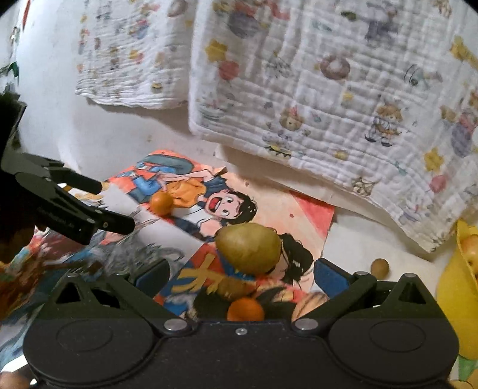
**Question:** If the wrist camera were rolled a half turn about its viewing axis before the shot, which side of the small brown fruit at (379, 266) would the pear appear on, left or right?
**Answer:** Right

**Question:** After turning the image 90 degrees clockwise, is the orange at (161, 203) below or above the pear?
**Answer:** Above

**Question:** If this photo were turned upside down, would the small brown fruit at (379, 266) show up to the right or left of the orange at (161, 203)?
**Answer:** Left

